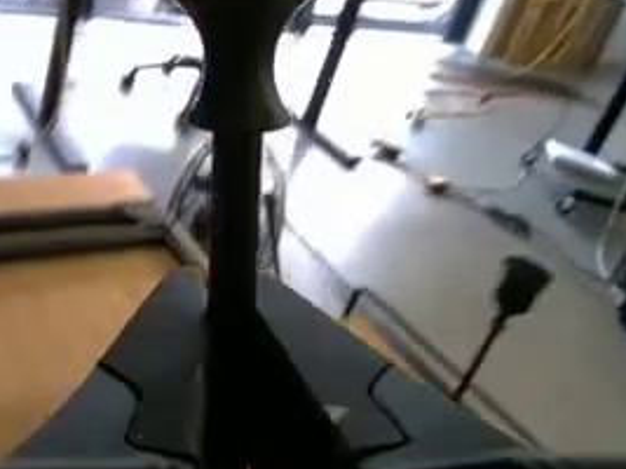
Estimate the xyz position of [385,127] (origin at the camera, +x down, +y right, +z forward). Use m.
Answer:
(-0.565, 0.361, 4.111)

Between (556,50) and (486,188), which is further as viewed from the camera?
(556,50)

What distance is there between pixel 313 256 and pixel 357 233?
1.053 ft

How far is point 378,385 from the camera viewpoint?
0.241 ft

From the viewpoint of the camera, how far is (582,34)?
6.257 metres

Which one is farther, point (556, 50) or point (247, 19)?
point (556, 50)

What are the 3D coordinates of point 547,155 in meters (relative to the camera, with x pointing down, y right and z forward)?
(-0.426, 1.201, 4.303)

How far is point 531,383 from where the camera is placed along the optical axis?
2.629 meters

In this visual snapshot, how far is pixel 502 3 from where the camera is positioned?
5862 mm

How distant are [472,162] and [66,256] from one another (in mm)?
3387

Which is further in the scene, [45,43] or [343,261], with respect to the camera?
[45,43]

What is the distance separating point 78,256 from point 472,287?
7.506 feet

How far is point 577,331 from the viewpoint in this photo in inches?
118.28

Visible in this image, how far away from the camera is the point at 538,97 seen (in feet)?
18.028

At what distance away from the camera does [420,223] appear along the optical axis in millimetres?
3294

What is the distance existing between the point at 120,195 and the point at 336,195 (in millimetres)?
2299

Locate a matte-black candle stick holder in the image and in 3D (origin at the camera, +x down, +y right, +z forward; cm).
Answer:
(219, 24), at (-2.4, -1.1, 8.4)

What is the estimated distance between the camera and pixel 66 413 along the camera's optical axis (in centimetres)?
6.4
